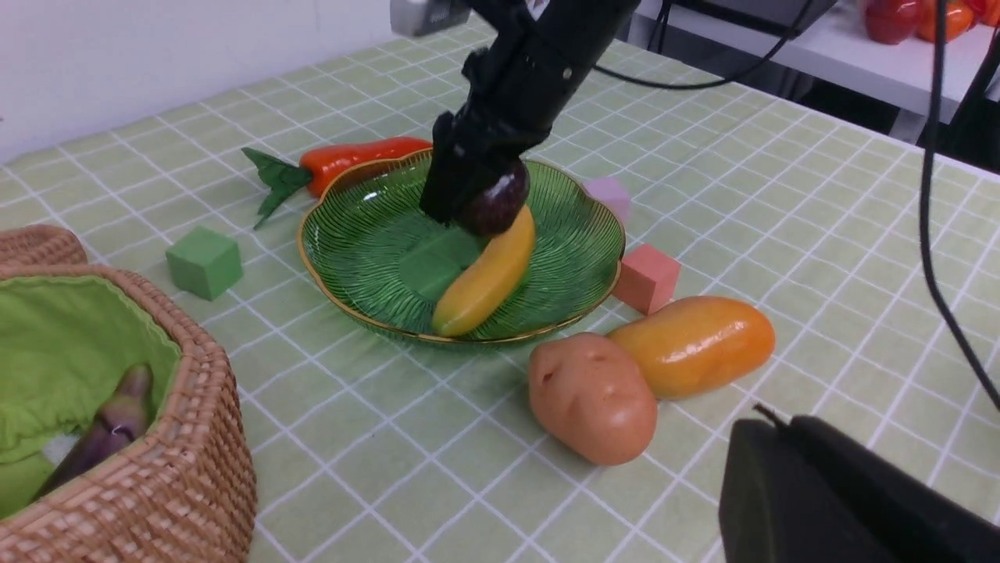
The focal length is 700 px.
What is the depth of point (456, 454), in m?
0.43
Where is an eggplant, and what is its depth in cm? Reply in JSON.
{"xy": [119, 424], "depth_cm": 34.5}
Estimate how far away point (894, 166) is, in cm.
77.8
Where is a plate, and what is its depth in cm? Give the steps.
Location: (383, 256)
Endpoints: (299, 233), (620, 265)
Size in the image = √((620 - 299)² + (265 - 233)²) = 323 px
True size ≈ 24.4 cm
Depth = focal length × true size / size in the image = 700 × 24.4 / 323 = 52.9 cm
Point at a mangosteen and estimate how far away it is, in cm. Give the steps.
Location: (491, 212)
Endpoints: (469, 232), (529, 179)
Size in the image = √((529 - 469)² + (232 - 179)²) = 80 px
True size ≈ 5.6 cm
Depth = focal length × true size / size in the image = 700 × 5.6 / 80 = 49.0 cm
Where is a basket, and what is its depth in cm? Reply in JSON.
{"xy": [158, 507], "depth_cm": 27.3}
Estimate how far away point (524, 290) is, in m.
0.56
